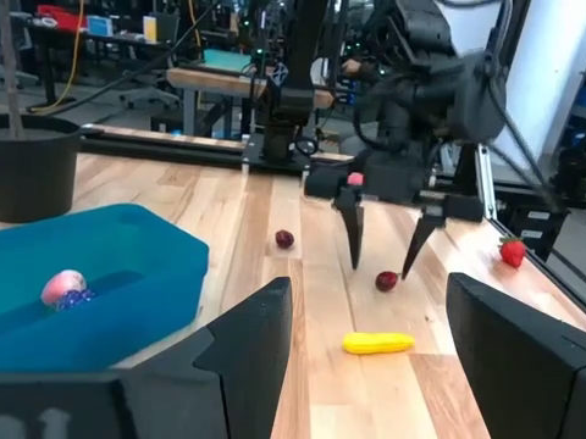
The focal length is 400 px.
With the photo rotated by one half turn, is the pink ball to the right or left of the cherry at 388,278? Answer: Right
From the viewpoint of someone standing in front of the camera but facing away from the lens, on which side, right or left, does the cherry at 388,278 sit relative to the pink ball? Answer: Right
